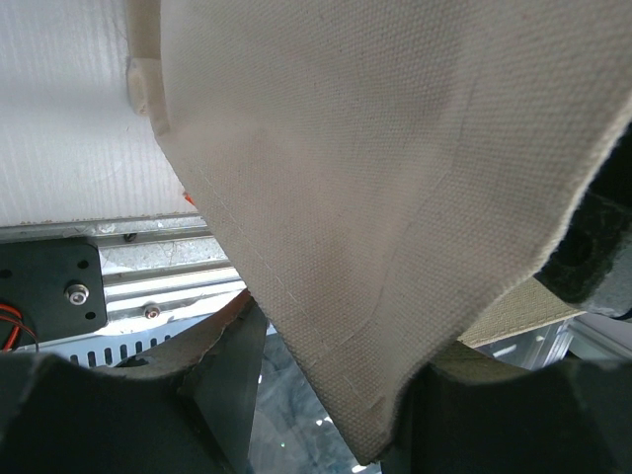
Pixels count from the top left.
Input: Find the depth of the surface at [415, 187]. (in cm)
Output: 7.4 cm
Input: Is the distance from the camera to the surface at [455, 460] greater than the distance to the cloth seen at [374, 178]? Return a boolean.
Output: False
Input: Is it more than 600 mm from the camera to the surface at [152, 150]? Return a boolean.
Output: False
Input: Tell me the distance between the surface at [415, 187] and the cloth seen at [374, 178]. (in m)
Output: 0.013 m
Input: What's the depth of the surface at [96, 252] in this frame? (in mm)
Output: 253 mm
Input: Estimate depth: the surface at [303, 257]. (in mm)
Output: 102 mm
